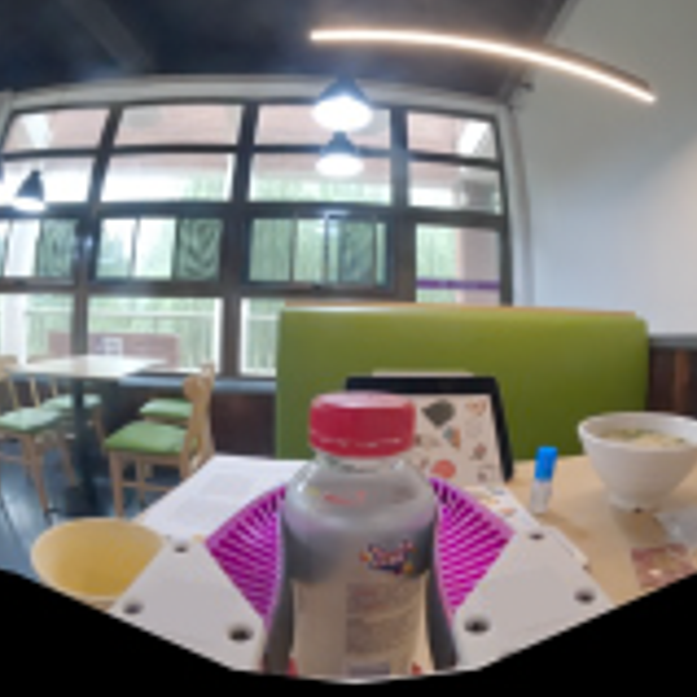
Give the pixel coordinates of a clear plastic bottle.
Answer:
(357, 550)

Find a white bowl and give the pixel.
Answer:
(642, 458)

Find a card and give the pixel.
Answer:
[458,431]

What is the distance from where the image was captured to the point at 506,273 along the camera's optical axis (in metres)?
3.028

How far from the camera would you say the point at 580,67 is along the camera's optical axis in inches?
24.33

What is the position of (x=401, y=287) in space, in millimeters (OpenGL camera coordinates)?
(414, 483, -2981)

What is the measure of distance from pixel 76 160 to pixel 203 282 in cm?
185.1

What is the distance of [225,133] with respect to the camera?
9.247ft

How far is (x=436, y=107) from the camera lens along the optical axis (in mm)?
2958

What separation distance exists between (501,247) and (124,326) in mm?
3250

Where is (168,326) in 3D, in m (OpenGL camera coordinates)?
(-1.440, 0.166, -2.831)

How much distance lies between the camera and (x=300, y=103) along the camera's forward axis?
113.56 inches

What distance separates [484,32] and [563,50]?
227 mm

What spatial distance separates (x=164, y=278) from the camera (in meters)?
2.796

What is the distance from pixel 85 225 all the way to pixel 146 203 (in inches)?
24.18

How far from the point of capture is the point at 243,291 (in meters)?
2.908

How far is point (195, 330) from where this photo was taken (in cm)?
287.3
